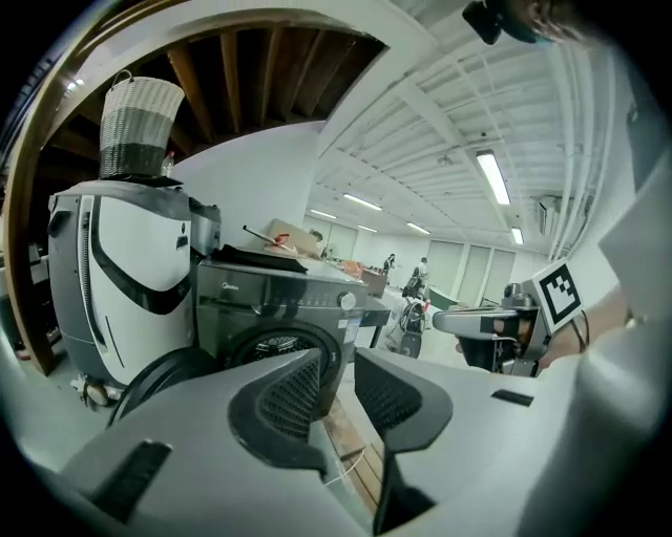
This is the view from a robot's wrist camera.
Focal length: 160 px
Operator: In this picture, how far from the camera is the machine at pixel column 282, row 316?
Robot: 49 cm.
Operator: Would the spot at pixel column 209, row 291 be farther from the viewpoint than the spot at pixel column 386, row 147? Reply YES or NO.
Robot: NO.
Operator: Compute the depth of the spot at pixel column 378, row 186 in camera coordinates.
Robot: 337 cm.
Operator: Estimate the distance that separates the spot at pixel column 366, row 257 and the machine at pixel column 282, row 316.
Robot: 625 cm.
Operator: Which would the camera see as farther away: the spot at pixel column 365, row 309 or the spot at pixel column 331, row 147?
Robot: The spot at pixel column 331, row 147.
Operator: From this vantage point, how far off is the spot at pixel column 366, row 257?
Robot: 652 cm.
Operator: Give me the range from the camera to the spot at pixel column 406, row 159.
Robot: 215 cm.
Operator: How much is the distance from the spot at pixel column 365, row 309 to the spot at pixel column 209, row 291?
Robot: 103 cm.
